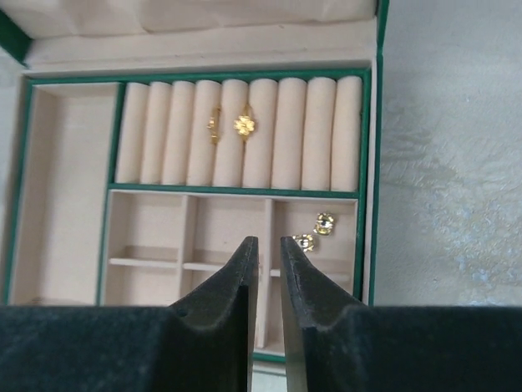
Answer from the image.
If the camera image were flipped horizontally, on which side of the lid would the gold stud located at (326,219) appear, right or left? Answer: Left.
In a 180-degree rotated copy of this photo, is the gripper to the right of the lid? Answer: No.
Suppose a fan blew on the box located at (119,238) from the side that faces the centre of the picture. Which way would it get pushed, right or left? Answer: Left.
